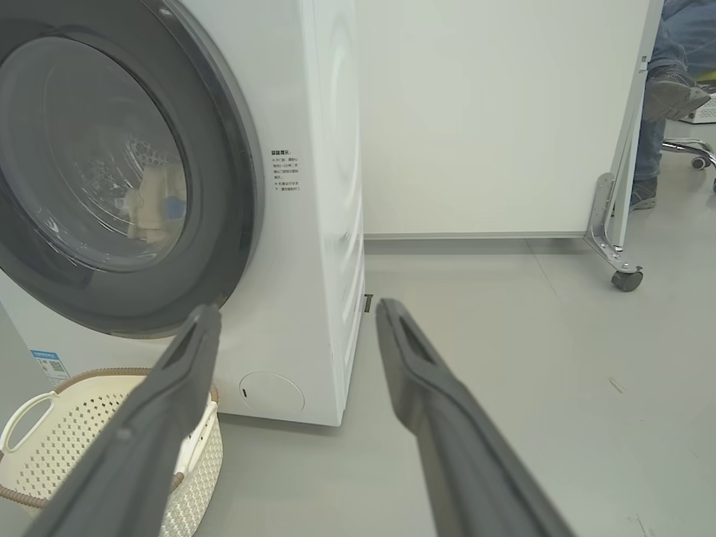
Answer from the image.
Which is the closer of the two, the surface at column 224, row 200 or the surface at column 444, row 213?
surface at column 224, row 200
Is the surface at column 471, row 160 further away from the camera than the surface at column 592, row 427? Reply YES or NO.
YES
Could you check which is nearer to the camera, the surface at column 400, row 267 or the surface at column 461, row 86?
surface at column 461, row 86
